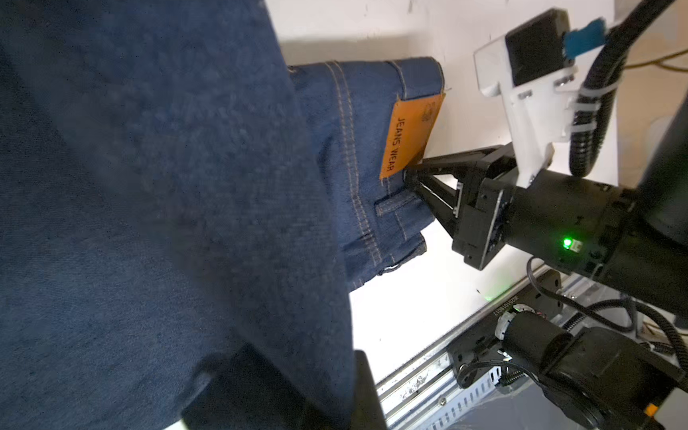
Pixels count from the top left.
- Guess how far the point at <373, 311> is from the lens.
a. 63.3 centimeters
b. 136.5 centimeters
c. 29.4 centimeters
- c. 29.4 centimeters
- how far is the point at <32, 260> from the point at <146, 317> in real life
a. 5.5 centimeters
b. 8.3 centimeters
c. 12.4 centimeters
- a. 5.5 centimeters
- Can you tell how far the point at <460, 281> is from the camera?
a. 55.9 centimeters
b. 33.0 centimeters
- b. 33.0 centimeters
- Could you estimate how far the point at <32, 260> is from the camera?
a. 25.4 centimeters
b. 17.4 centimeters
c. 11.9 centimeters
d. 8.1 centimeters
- c. 11.9 centimeters
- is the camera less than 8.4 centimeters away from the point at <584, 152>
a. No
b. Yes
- a. No
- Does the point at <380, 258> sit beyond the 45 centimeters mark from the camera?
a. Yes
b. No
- b. No
